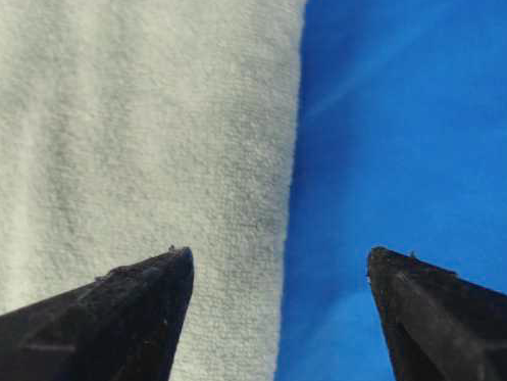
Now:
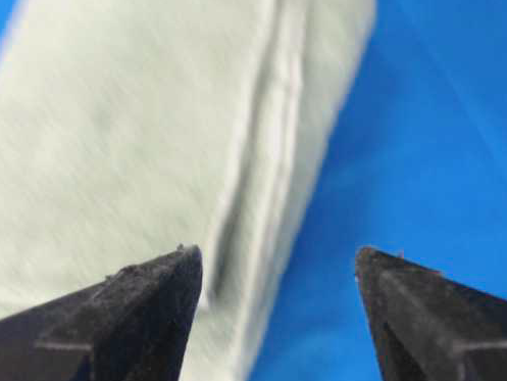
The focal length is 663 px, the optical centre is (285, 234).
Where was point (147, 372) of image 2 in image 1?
on the gripper
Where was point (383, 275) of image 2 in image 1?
on the gripper
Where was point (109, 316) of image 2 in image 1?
on the gripper
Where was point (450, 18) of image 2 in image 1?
out of view
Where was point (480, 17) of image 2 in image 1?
out of view
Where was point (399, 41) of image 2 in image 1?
out of view
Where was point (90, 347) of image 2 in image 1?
on the gripper
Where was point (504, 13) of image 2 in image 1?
out of view
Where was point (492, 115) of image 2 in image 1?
out of view
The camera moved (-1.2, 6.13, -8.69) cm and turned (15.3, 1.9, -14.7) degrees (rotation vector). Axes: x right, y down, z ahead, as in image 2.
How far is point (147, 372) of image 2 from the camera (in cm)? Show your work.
Match in image 1: it moves with the camera, so can't triangulate
Depth by eye ≈ 12.8 cm
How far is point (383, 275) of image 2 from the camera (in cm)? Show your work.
Match in image 1: it moves with the camera, so can't triangulate
Depth by eye ≈ 13.4 cm
